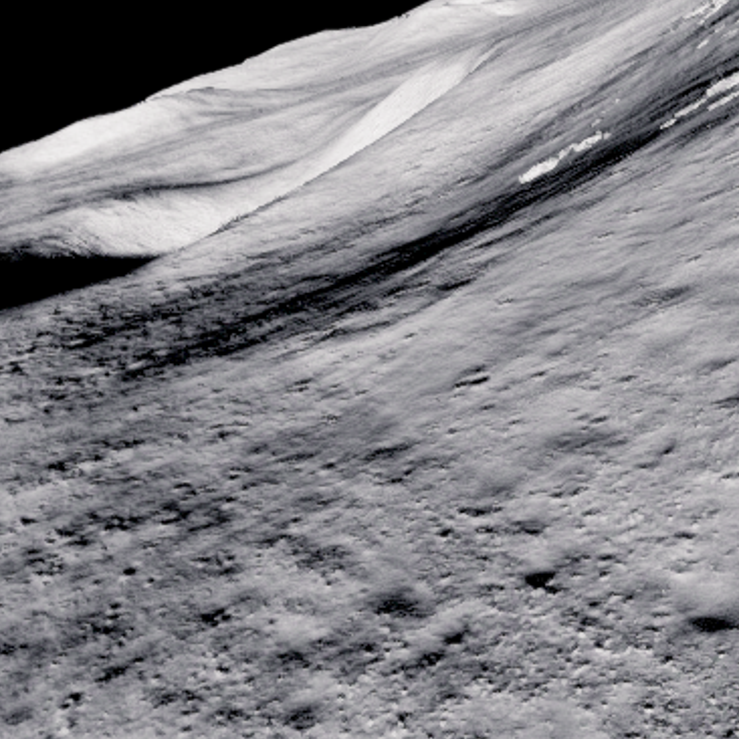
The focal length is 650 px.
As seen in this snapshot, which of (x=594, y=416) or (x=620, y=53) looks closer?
(x=594, y=416)

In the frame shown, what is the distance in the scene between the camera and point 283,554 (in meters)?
12.0

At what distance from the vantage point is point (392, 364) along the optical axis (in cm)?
1713

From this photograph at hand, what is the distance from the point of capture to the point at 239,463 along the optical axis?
16286 millimetres

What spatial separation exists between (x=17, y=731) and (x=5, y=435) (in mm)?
20362

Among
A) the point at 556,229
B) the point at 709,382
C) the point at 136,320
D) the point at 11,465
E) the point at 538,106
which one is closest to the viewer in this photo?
the point at 709,382

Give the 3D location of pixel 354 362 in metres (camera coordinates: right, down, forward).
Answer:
(-0.40, -0.21, 18.73)

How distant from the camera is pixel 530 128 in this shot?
43.6 meters

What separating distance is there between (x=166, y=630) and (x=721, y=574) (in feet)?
29.5

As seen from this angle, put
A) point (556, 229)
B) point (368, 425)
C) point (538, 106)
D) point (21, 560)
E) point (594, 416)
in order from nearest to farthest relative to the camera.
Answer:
point (594, 416) → point (368, 425) → point (21, 560) → point (556, 229) → point (538, 106)

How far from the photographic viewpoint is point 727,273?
40.8ft

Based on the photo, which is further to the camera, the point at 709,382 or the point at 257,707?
the point at 709,382

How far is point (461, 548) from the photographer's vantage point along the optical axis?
9.92m

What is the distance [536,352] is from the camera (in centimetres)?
1373

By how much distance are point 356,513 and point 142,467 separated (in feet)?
30.7

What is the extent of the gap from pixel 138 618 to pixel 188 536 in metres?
2.24

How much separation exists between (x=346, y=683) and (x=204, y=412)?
13.4 metres

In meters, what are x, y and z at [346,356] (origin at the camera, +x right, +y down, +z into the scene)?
(-0.65, -0.40, 19.52)

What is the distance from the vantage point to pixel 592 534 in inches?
351

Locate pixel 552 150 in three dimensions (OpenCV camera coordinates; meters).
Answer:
(9.94, -11.83, 34.53)

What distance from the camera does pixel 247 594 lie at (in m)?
11.5

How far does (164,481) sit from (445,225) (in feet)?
64.2

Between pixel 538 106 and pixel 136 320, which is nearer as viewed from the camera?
pixel 136 320
